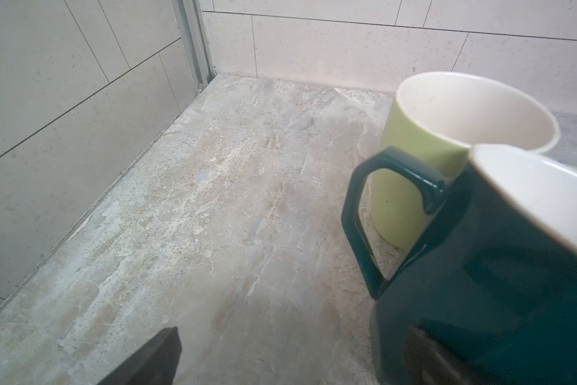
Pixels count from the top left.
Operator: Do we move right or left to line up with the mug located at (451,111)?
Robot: right
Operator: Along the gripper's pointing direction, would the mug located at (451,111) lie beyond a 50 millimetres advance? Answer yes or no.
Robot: yes
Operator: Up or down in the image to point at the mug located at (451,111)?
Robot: up
